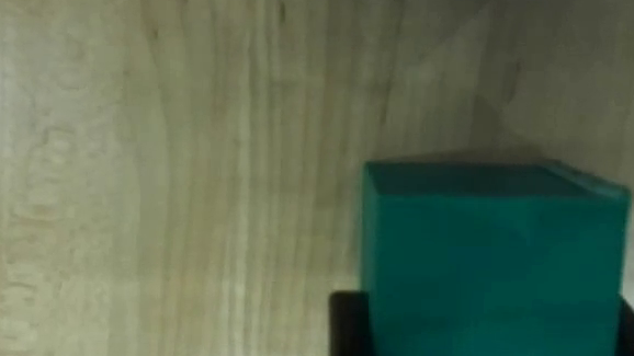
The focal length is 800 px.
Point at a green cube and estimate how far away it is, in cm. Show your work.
Position in the image: (493, 309)
Edges: (366, 295), (621, 298)
Size in the image = √((621 - 366)² + (298 - 295)²) = 255 px
Physical size ≈ 4.5 cm
Distance = focal length · physical size / size in the image = 800 · 4.5 / 255 = 14.1 cm
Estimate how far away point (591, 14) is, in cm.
18.0
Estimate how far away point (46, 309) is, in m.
0.194
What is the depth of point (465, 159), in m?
0.188
